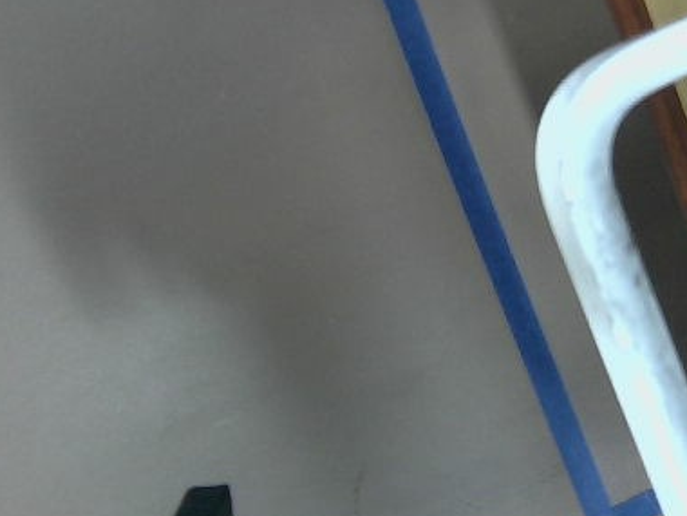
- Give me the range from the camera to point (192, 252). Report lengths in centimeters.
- 26.1 centimeters
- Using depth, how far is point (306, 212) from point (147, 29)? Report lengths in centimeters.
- 7.3 centimeters
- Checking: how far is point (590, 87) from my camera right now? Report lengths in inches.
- 4.8 inches
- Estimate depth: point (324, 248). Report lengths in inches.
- 10.5 inches
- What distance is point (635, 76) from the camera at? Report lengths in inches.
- 4.8 inches
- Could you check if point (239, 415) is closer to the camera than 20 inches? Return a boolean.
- true
